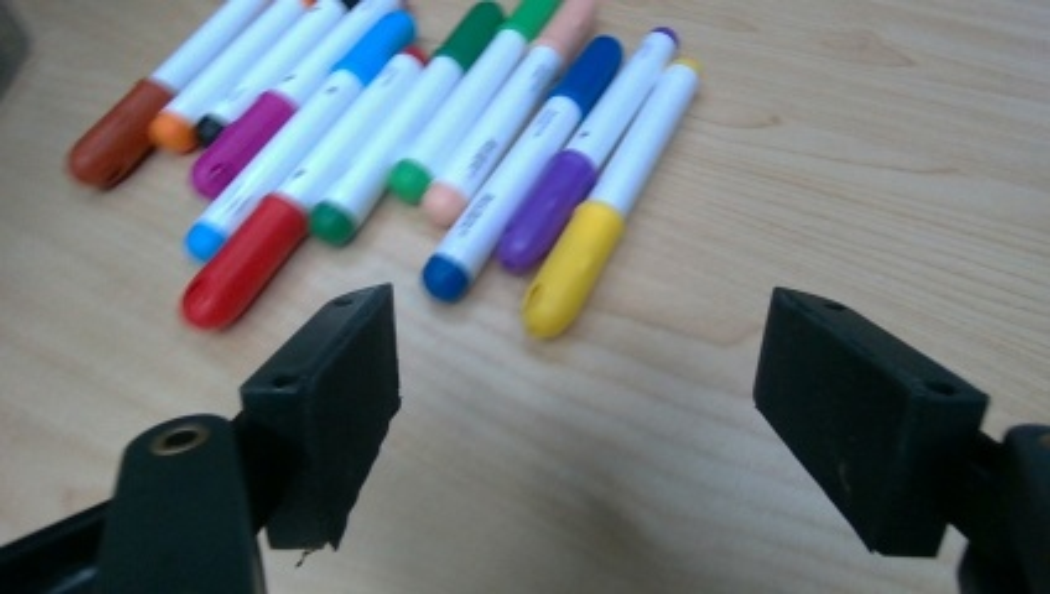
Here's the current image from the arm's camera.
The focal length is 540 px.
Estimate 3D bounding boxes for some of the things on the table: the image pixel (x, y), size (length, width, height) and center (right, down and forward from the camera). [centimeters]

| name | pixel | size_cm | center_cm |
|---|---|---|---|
| yellow marker | [563, 285] | [13.2, 1.7, 1.7] | [3.5, -3.8, 18.4] |
| blue marker | [451, 268] | [13.0, 1.5, 1.6] | [0.5, -4.9, 19.2] |
| red marker | [276, 226] | [12.9, 1.5, 1.6] | [-6.8, -4.1, 18.7] |

